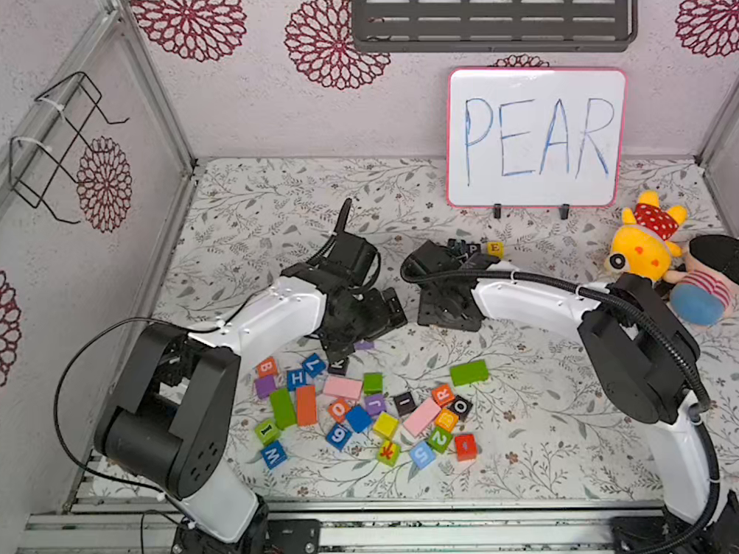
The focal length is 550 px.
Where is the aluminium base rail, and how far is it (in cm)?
(50, 547), 76.6 cm
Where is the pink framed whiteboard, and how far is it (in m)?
(518, 137), 1.086 m
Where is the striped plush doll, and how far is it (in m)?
(717, 265), 0.953 m
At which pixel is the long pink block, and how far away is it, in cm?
(424, 413), 87.8 cm
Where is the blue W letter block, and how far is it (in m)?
(273, 454), 0.823 m
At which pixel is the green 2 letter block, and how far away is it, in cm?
(439, 439), 84.0 cm
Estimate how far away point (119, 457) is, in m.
0.465
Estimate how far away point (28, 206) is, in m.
0.715
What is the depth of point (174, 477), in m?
0.447
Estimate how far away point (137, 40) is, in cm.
102.1
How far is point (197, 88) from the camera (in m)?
1.123
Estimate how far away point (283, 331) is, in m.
0.589
